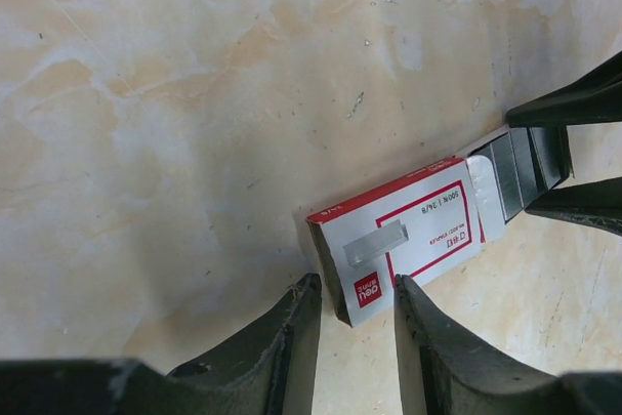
1. For the white-and-red box seen at (403, 231), is its width over 9 cm? Answer yes or no.
no
2. Depth of the white-and-red box seen at (403, 231) from the viewer? I need it in cm. No need to be exact.
16 cm
